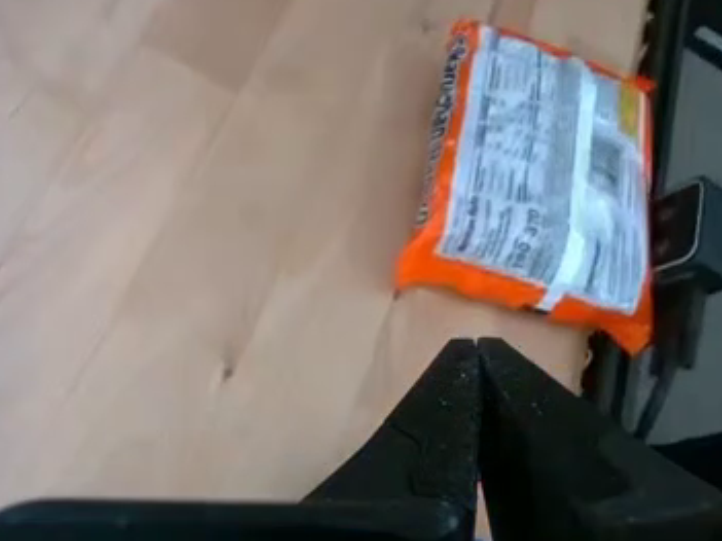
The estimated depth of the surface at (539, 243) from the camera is 28.6 cm.
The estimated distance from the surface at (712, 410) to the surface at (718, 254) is 132.4 cm.
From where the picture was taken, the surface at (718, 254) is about 28.0 cm away.
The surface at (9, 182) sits 25.4 cm from the camera.
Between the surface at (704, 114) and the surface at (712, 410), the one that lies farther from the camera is the surface at (704, 114).
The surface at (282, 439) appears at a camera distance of 25.7 cm.
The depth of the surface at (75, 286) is 25.0 cm.
